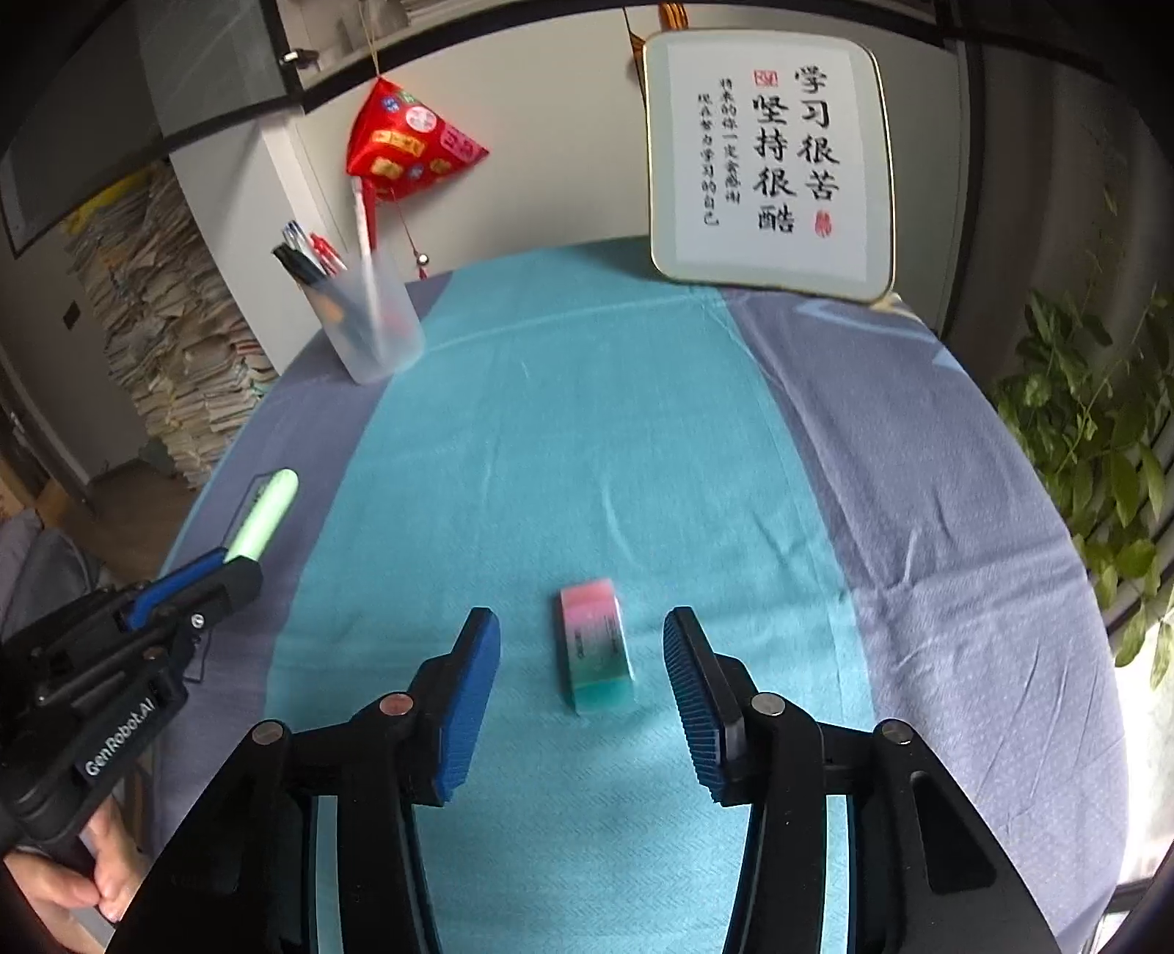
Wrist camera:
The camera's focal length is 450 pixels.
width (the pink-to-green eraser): 1.9cm
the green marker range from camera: 14.9cm
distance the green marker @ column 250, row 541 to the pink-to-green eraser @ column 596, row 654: 14.5cm
